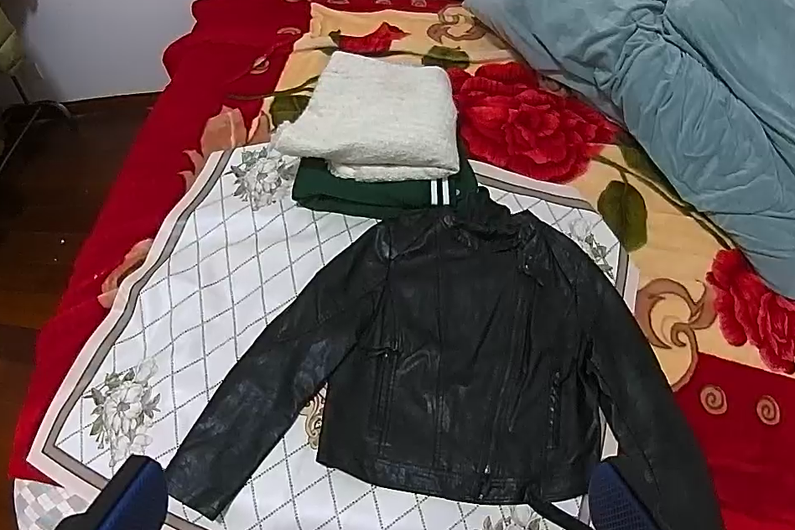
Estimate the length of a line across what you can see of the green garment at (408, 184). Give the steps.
Real size ≈ 33.4 cm
Edges: (293, 190), (477, 181)
Size in the image = √((477 − 293)² + (190 − 181)²) = 184 px
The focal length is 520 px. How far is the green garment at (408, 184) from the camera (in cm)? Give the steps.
Distance from the camera = focal length × real size / size in the image = 520 × 33.4 / 184 = 94.4 cm
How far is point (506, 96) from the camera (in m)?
1.081
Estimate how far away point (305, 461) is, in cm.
69.0
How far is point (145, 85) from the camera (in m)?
1.700
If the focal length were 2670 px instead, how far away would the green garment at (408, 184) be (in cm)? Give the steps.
Distance from the camera = focal length × real size / size in the image = 2670 × 33.4 / 184 = 484.7 cm
